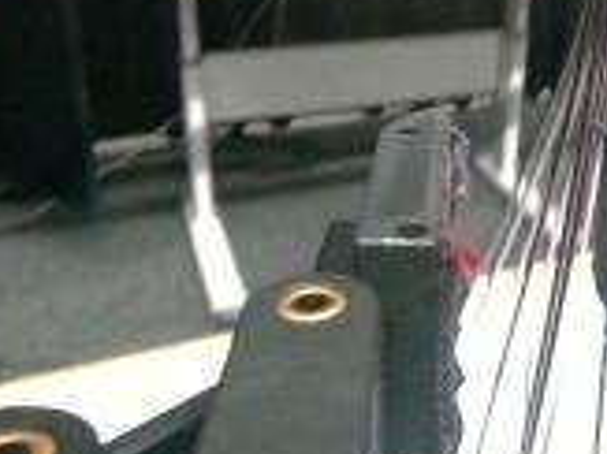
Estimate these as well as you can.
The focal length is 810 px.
From the lens, pixel 169,53 is about 6.8 feet away.
In this image, the depth of pixel 426,68 is roughly 5.9 feet.
Seen from the camera, pixel 206,228 lies at a depth of 5.9 feet.
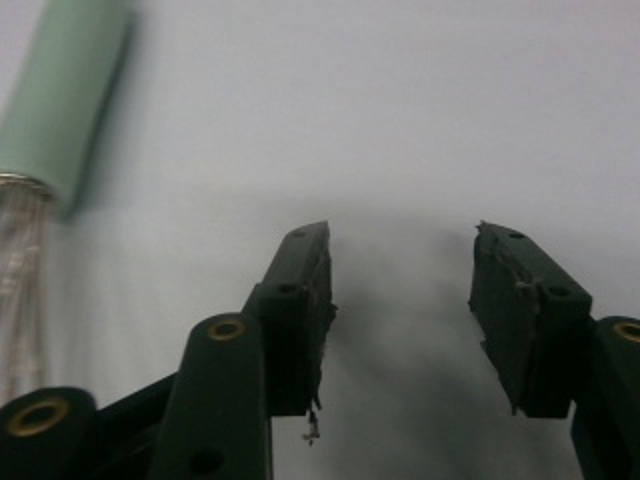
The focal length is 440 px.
From the lens, pixel 505,67 is about 0.6 feet away.
In this image, the depth of pixel 367,267 is roughly 0.5 feet.
Seen from the camera, the white sheet at 497,121 lies at a depth of 0.5 feet.
